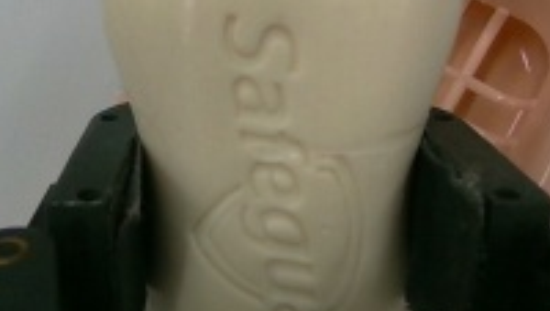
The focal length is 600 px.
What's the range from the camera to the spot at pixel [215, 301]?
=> The spot at pixel [215, 301] sits 8.0cm from the camera.
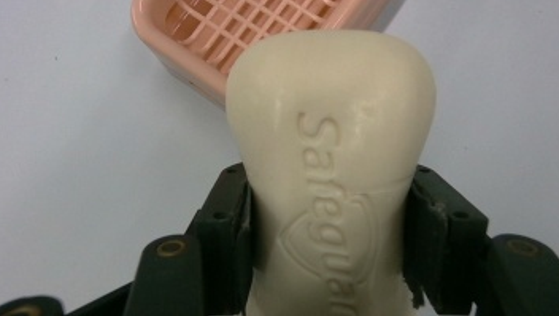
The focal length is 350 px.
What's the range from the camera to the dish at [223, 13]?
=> The dish at [223, 13] sits 17.5cm from the camera.
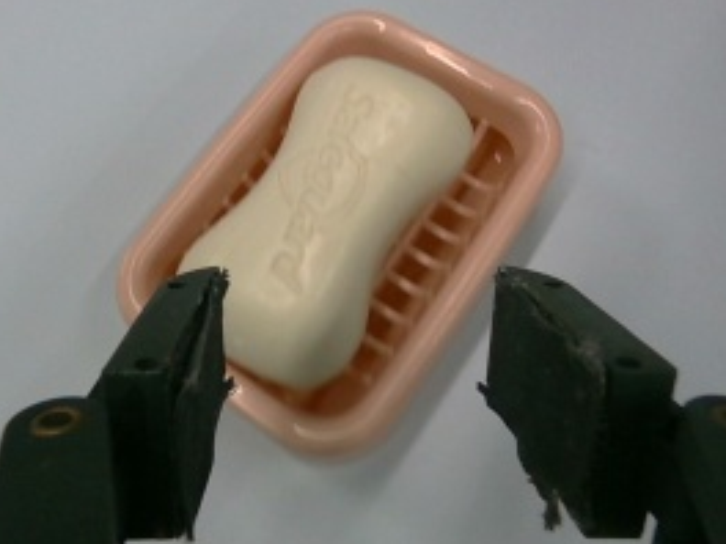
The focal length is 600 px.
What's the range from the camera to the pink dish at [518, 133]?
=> The pink dish at [518, 133] sits 17.6cm from the camera.
